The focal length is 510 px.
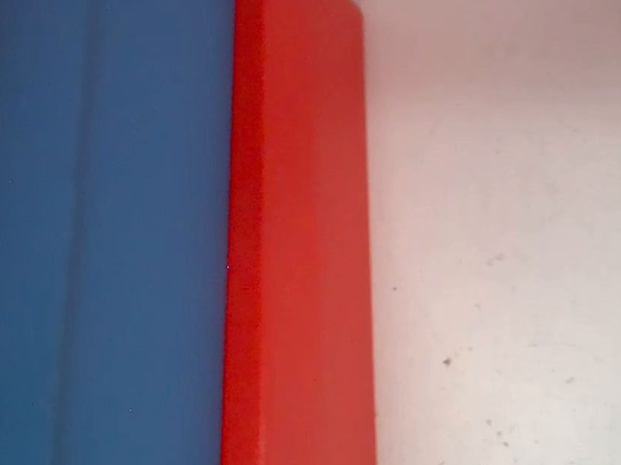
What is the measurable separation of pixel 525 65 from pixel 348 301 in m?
0.155

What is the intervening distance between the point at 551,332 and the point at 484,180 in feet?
0.265

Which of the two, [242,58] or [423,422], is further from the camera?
[423,422]

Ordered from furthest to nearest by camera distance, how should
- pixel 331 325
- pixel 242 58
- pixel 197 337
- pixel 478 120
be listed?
pixel 478 120 → pixel 331 325 → pixel 242 58 → pixel 197 337

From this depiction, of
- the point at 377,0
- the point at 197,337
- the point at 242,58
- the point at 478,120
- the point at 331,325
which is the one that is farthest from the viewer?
the point at 377,0

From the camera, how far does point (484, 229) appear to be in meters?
0.282

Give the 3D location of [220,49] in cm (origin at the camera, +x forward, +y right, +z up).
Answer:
(21.8, -4.0, 7.5)

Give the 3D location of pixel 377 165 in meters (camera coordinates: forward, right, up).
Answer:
(0.318, 0.040, 0.039)

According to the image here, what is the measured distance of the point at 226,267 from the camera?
213mm

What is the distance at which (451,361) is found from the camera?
0.282 m

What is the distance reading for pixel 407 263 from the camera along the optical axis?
0.301 m

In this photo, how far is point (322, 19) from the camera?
27.9 cm

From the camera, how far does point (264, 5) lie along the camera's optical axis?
226mm

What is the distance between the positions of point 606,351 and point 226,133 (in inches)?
7.91

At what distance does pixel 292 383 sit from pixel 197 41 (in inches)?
5.58

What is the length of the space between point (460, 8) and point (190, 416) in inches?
10.28

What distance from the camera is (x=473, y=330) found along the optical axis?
27.8 cm

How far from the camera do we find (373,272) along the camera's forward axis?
0.310 m

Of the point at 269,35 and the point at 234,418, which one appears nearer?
the point at 234,418

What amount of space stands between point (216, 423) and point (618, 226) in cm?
20.6

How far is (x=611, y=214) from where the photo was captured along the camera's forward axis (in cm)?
25.5

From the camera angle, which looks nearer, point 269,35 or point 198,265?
point 198,265

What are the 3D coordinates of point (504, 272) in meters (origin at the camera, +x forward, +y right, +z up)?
(0.275, 0.101, -0.019)
